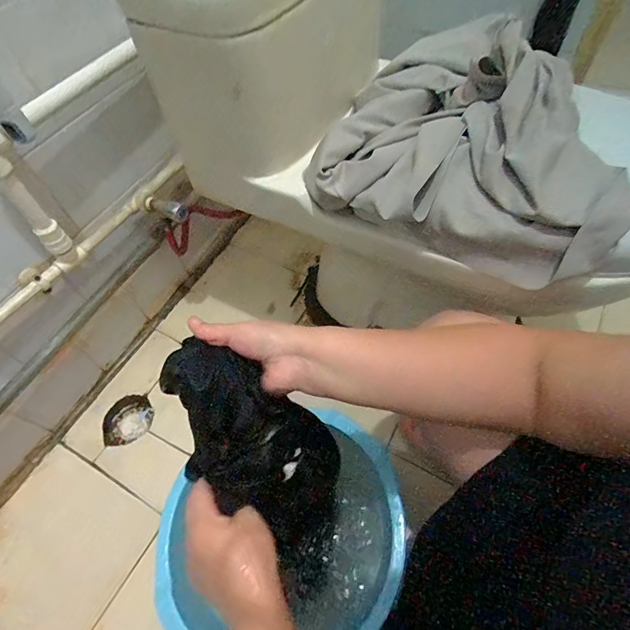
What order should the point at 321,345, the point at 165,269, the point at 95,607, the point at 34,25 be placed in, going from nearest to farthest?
the point at 321,345
the point at 34,25
the point at 95,607
the point at 165,269

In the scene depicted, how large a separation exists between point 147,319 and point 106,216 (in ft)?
1.015

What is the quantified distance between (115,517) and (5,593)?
0.618 feet

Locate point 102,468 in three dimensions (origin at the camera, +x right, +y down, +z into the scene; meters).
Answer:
(-0.423, 0.306, 0.793)

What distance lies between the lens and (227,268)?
1.028m

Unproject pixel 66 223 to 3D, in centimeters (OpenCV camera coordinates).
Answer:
(-42.5, -15.6, 68.7)

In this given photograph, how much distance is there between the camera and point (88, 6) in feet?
1.904

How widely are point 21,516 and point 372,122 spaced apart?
2.966 ft

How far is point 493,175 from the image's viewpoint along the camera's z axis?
0.459 metres

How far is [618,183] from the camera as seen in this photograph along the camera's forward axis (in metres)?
0.410

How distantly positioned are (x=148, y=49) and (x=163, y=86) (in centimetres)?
4.6

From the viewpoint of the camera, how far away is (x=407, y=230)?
1.566ft

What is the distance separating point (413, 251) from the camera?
0.505 meters

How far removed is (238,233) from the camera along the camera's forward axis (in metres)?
1.020

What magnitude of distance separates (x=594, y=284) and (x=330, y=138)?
34.7 cm

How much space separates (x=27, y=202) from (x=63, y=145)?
100 millimetres

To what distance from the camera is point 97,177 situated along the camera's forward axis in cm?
64.4

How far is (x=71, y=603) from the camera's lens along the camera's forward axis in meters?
0.668

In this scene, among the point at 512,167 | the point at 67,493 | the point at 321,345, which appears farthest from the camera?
the point at 67,493

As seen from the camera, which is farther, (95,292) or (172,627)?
(95,292)

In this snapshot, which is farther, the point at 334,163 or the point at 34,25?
the point at 34,25

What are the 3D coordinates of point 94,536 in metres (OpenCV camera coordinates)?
(-0.401, 0.403, 0.725)

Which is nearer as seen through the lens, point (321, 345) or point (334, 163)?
point (321, 345)
